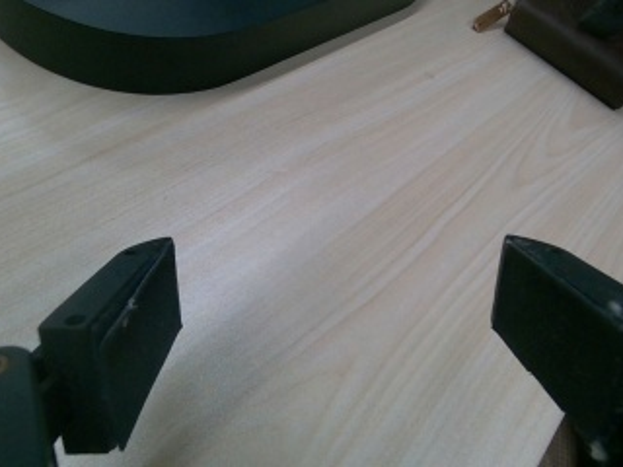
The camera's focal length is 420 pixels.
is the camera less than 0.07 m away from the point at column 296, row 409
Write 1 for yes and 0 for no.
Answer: 0
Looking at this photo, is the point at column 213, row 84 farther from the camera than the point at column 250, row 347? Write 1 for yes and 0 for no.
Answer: 1
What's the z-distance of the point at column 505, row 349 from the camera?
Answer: 0.167 m.
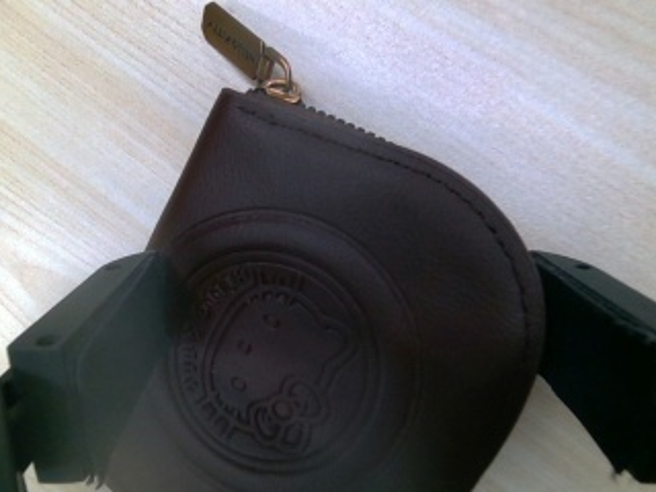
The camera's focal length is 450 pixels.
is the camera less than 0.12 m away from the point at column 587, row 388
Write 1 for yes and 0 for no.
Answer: 1
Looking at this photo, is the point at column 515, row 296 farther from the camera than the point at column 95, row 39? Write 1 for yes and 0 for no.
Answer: 0
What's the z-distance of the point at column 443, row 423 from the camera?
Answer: 0.092 m.
